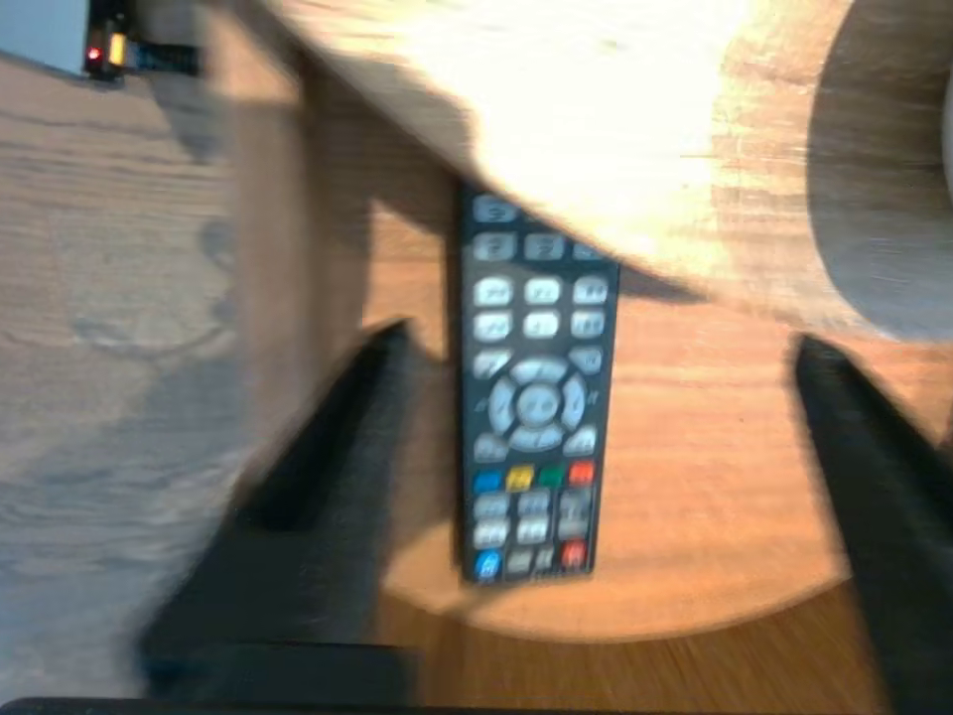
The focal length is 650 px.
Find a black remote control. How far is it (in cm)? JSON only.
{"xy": [537, 279], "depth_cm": 18.8}
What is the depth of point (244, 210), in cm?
12.2
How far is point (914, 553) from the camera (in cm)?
7.7
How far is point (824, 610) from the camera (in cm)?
26.7
